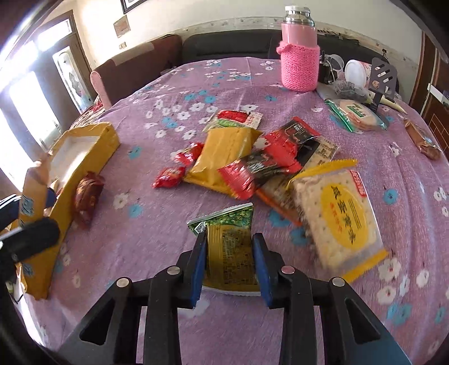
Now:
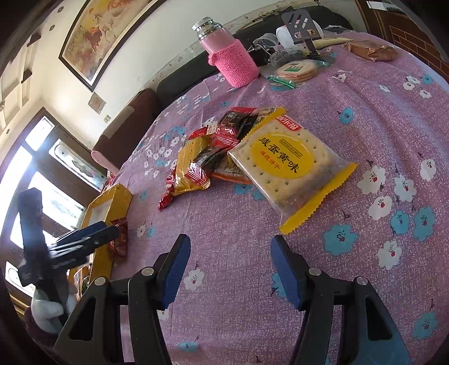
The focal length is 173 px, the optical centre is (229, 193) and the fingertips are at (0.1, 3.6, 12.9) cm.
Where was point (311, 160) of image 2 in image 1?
[366, 236]
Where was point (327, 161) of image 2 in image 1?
[374, 242]
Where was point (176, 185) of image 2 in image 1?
[193, 170]
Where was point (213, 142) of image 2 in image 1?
[270, 149]
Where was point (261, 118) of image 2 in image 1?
[323, 150]
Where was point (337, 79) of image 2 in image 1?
[391, 151]
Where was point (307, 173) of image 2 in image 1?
[359, 249]
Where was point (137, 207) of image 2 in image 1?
[122, 164]
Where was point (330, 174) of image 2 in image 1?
[371, 255]
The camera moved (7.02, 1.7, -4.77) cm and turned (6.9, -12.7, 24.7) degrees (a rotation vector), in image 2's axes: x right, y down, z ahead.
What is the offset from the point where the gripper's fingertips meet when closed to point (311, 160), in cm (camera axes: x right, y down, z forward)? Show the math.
In image 1: (366, 236)
Lens distortion: too large to triangulate
Depth by eye ≈ 12.2 cm
Right of the camera ≈ 6.4 cm
Down from the camera ≈ -2.6 cm
From the fingertips = (right, down, depth) - fingertips = (6.4, -2.6, 12.2) - (0.1, 3.6, 12.9) = (6.3, -6.2, -0.7) cm
Is that point where the fingertips would close? no
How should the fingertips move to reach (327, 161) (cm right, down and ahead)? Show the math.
In image 1: (374, 242)
Lens distortion: too large to triangulate
Depth by eye ≈ 11.7 cm
Right of the camera ≈ 7.6 cm
Down from the camera ≈ -2.5 cm
From the fingertips = (right, down, depth) - fingertips = (7.6, -2.5, 11.7) - (0.1, 3.6, 12.9) = (7.5, -6.1, -1.2) cm
Is that point where the fingertips would close? no
